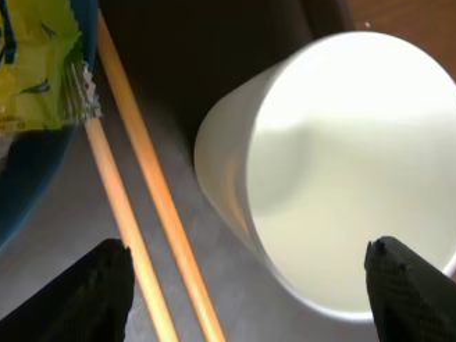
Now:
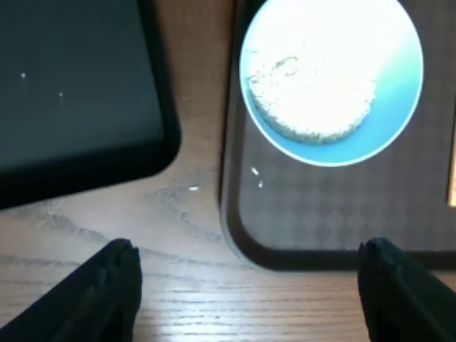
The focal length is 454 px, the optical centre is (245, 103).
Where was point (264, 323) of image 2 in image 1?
out of view
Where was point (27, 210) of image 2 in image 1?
out of view
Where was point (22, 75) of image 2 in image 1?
out of view
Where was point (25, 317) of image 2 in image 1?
on the gripper
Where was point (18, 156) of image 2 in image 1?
out of view
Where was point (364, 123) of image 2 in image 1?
out of view
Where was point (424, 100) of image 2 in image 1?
out of view
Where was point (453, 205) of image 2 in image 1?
out of view
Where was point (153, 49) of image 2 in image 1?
out of view
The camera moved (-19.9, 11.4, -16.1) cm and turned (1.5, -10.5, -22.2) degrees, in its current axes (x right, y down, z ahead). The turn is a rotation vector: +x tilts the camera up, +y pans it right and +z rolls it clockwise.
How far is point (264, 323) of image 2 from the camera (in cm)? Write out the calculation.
Match in image 1: out of view, so can't triangulate
Depth by eye: about 32.8 cm
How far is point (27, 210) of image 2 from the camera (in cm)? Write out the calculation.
Match in image 1: out of view, so can't triangulate
Depth by eye: about 29.4 cm
